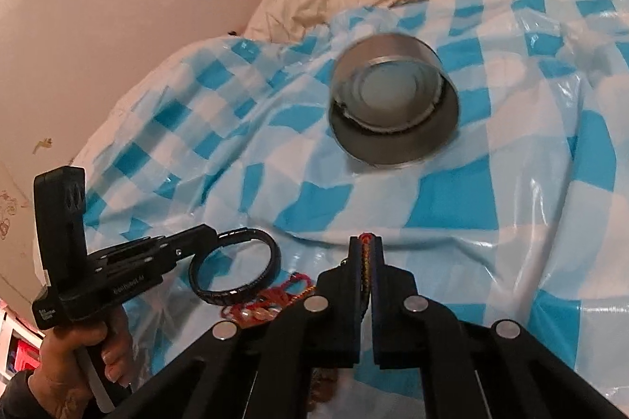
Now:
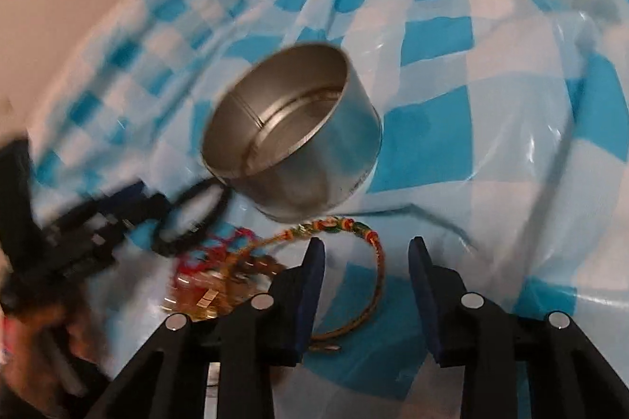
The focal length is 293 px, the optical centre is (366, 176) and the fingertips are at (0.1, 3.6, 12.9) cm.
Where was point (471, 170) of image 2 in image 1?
[494, 216]
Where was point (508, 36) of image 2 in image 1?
[519, 102]
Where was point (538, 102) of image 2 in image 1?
[545, 158]
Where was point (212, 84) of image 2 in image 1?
[261, 148]
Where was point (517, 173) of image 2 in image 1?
[530, 215]
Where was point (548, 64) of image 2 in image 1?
[552, 125]
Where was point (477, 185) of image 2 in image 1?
[501, 229]
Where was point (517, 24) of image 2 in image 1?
[528, 89]
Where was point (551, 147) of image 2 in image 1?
[555, 193]
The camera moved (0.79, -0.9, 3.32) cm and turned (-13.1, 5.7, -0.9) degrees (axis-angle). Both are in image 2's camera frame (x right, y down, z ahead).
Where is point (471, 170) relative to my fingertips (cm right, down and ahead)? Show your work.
Same point in image 1: (494, 216)
Lens distortion: too large to triangulate
Depth by eye ≈ 12.1 cm
Right of the camera ≈ 4.6 cm
Down from the camera ≈ -0.3 cm
Offset = (right, down, depth) − fingertips = (4.6, -0.3, 12.1) − (0.1, 3.6, 12.9) = (4.5, -3.9, -0.8) cm
Between the fingers? no
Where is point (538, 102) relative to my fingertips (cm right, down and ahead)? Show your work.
Same point in image 1: (545, 158)
Lens distortion: too large to triangulate
Depth by eye ≈ 12.0 cm
Right of the camera ≈ 8.3 cm
Down from the camera ≈ -3.6 cm
Offset = (right, down, depth) − fingertips = (8.3, -3.6, 12.0) − (0.1, 3.6, 12.9) = (8.2, -7.2, -0.9) cm
Between the fingers? no
